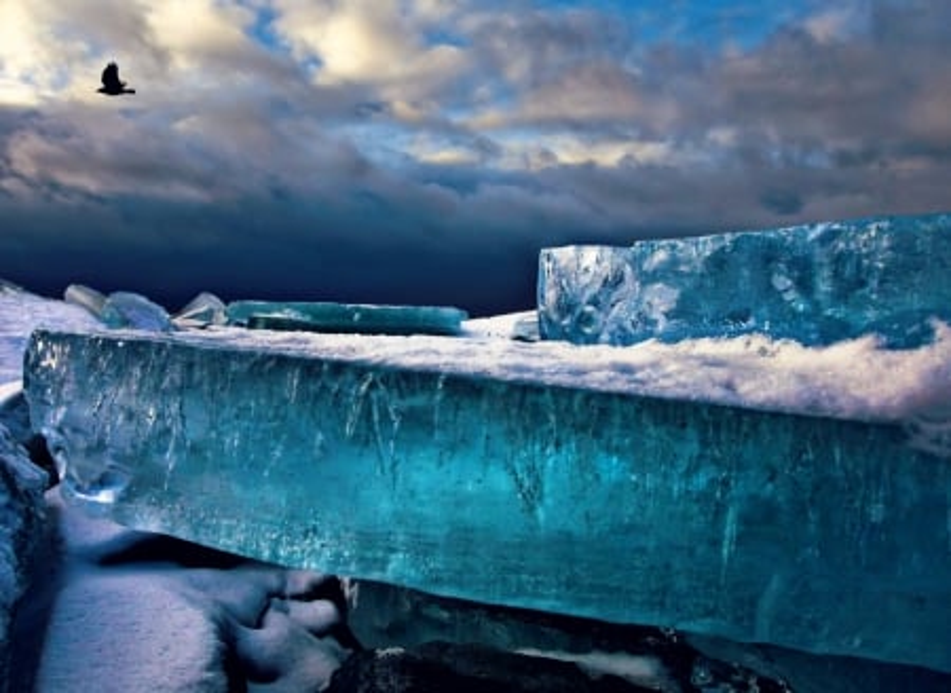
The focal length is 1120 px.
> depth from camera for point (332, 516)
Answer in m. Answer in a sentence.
The depth is 2.65 metres.
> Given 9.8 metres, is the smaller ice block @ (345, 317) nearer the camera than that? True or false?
True.
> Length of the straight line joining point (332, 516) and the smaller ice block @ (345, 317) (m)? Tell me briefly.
Around 1.83 metres, point to point.
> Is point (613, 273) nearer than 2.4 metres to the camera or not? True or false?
False.
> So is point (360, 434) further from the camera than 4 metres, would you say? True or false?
False.
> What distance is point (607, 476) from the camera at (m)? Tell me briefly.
About 2.54 metres from the camera.
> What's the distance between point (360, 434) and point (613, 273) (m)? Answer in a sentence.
The distance is about 0.98 metres.
